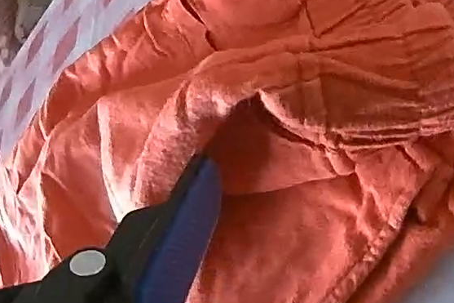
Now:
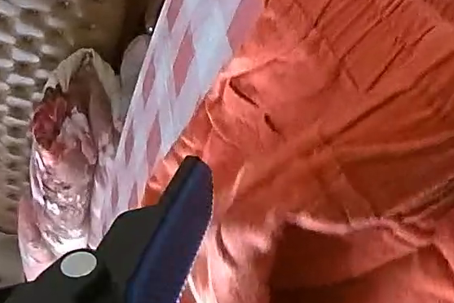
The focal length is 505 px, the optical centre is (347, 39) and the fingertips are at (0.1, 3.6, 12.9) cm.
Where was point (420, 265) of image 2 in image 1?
[328, 181]
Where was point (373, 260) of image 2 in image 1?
[290, 178]
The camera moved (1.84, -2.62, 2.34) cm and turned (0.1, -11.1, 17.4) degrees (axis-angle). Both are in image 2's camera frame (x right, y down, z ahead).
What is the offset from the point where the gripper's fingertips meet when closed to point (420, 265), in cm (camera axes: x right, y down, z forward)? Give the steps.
In image 1: (328, 181)
Lens distortion: too large to triangulate
Depth ≈ 14.7 cm
Right of the camera ≈ 2.3 cm
Down from the camera ≈ 7.1 cm
From the fingertips = (right, down, depth) - fingertips = (2.3, 7.1, 14.7) - (0.1, 3.6, 12.9) = (2.2, 3.5, 1.8) cm
Between the fingers? no
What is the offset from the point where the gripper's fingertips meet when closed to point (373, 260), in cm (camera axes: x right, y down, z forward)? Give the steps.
In image 1: (290, 178)
Lens distortion: too large to triangulate
Depth ≈ 16.4 cm
Right of the camera ≈ 0.9 cm
Down from the camera ≈ 7.7 cm
From the fingertips = (right, down, depth) - fingertips = (0.9, 7.7, 16.4) - (0.1, 3.6, 12.9) = (0.8, 4.1, 3.5) cm
Between the fingers? no
